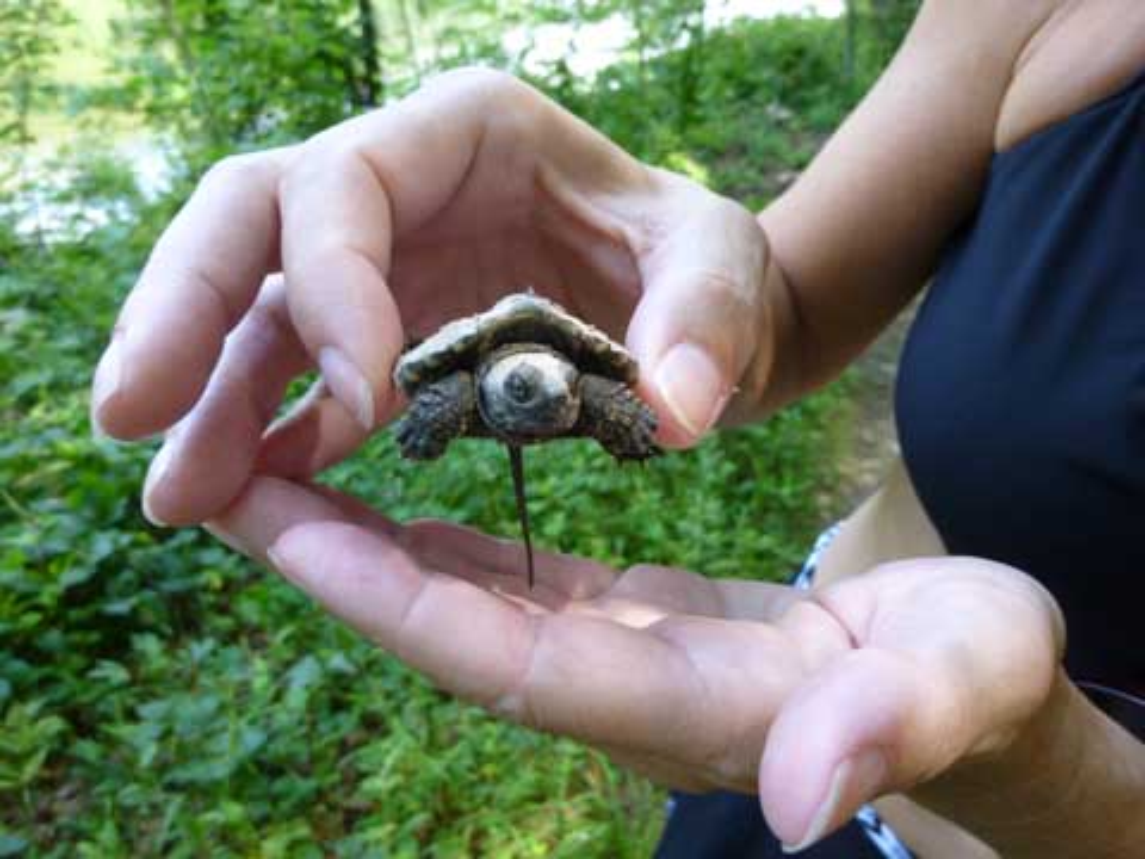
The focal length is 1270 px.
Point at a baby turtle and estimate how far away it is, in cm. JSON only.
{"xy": [521, 387], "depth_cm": 14.1}
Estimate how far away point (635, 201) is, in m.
0.16
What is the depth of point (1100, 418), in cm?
13.4
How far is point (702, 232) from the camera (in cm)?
14.6
